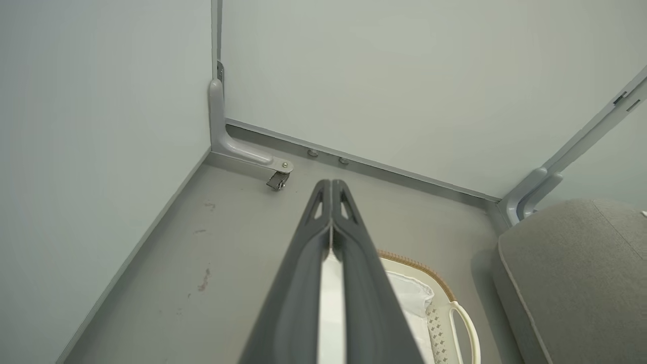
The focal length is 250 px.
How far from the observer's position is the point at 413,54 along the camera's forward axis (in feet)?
1.821

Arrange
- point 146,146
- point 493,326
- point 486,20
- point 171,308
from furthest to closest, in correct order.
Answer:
point 493,326, point 486,20, point 171,308, point 146,146

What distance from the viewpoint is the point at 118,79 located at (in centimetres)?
26.8

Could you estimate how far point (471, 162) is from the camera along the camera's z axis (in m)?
0.739

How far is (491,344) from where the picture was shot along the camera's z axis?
0.538m

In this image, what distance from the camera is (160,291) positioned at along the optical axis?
43.9cm

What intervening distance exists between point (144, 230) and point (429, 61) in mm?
676

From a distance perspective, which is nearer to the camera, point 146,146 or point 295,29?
point 146,146

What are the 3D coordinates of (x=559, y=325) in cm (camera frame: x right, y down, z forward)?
(43.3, 28.2, 42.1)

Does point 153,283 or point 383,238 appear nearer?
point 153,283

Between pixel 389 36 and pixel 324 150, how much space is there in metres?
0.350

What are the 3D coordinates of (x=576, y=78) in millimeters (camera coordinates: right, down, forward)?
(603, -225, 553)

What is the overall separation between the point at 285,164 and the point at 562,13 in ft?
2.258

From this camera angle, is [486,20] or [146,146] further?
[486,20]

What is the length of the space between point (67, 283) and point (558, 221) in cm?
82.0

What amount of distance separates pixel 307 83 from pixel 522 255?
0.641 m

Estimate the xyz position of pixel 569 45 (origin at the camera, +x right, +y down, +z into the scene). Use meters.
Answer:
(0.539, -0.281, 0.508)

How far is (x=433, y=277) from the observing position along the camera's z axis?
448mm

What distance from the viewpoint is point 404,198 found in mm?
805

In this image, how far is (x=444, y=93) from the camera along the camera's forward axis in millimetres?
607

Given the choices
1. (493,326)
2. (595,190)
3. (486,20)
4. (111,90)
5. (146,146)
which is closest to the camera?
(111,90)

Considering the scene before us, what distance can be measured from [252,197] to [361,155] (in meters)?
0.344

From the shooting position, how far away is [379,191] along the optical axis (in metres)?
0.798
